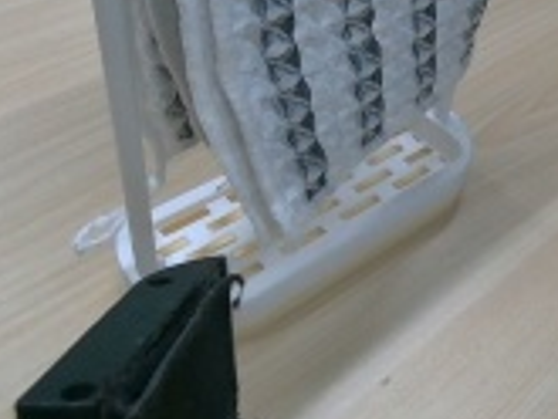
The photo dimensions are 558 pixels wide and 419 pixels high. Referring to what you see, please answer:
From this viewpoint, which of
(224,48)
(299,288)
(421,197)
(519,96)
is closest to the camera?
(224,48)

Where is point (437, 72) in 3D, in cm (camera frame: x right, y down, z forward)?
(5.9, -5.1, 26.9)

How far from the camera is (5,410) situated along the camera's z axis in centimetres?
26.3

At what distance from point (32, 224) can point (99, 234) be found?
0.027 metres

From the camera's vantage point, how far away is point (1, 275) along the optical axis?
30.2cm

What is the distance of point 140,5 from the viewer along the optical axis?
0.208m

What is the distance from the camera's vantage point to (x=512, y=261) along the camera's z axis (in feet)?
1.035

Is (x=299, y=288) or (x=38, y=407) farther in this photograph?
(x=299, y=288)

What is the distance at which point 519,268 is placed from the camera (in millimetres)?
312

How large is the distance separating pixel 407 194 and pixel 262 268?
69 mm

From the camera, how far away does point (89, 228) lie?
314 millimetres

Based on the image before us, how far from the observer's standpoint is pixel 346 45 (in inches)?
8.69

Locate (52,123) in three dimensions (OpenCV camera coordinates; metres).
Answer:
(-0.100, -0.039, 0.363)

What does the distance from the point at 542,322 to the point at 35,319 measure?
0.197 m

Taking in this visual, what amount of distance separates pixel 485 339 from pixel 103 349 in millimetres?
235

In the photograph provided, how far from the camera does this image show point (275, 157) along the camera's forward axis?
8.21 inches

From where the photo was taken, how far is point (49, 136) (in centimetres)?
35.7

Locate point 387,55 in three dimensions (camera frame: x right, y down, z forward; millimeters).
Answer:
(35, -50, 238)

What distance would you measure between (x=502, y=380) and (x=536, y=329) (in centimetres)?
3.1

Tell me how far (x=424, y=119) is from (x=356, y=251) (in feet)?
0.281

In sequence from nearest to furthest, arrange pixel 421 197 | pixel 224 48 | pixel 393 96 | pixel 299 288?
pixel 224 48, pixel 393 96, pixel 299 288, pixel 421 197

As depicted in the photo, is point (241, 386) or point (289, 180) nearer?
point (289, 180)

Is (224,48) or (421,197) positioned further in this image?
(421,197)
